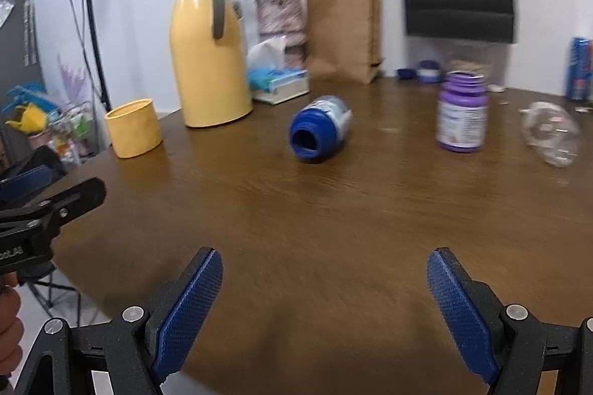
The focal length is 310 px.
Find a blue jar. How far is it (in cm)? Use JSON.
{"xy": [319, 129], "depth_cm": 36.5}
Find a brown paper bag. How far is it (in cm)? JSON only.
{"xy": [342, 8], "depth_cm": 69.4}
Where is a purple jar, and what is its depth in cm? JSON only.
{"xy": [462, 99], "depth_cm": 35.0}
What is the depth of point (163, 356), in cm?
6.1
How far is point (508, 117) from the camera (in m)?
0.490
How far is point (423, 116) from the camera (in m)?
0.504
